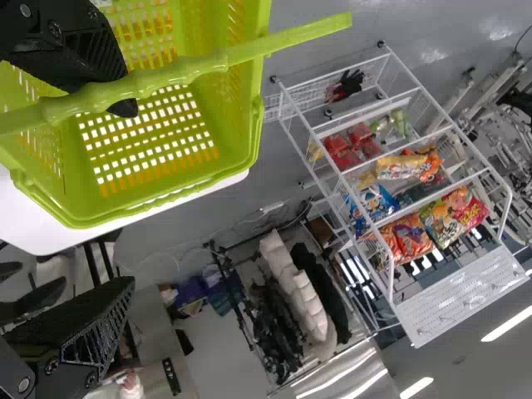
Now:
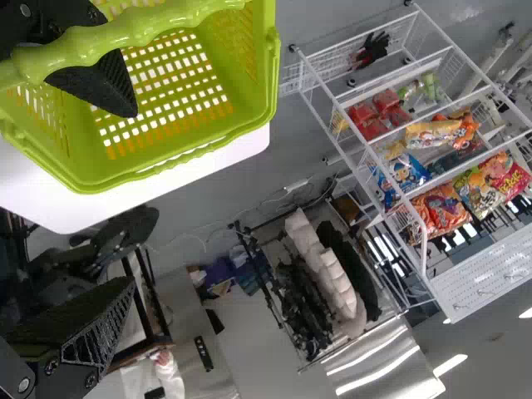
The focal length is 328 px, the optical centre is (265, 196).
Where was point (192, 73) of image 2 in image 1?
[182, 119]
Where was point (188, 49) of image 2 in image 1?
[180, 97]
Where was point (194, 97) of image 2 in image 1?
[183, 142]
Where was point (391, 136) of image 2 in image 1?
[363, 168]
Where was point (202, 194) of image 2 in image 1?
[178, 212]
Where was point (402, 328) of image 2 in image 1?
[371, 351]
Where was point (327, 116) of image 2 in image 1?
[304, 145]
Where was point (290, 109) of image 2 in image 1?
[270, 134]
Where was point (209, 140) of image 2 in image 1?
[196, 181]
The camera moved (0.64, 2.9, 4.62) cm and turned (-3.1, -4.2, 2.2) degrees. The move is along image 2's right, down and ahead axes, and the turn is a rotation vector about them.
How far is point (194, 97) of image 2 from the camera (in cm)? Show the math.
Same point in image 1: (183, 142)
Lens distortion: small
With the camera's turn undone = (183, 142) rotated by (3.1, 4.2, -2.2) degrees = (205, 127)
Disparity in y = 127 − 97 = 30 px
Pixels from centre = 127 − 196 = -69 px
Depth = (focal length × move down − pixels from centre × move ahead) ÷ disparity = (328 × 2.9 − (-69) × 4.62) ÷ 30 = (951.2 − (-318.78)) ÷ 30 = 1269.98 ÷ 30 = 42.3 cm
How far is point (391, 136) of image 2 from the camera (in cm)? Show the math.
Same point in image 1: (363, 168)
Lens distortion: small
With the camera's turn undone = (363, 168) rotated by (3.1, 4.2, -2.2) degrees = (389, 145)
Disparity in y = 145 − 136 = 9 px, too small to triangulate
Depth by eye ≈ 146.0 cm
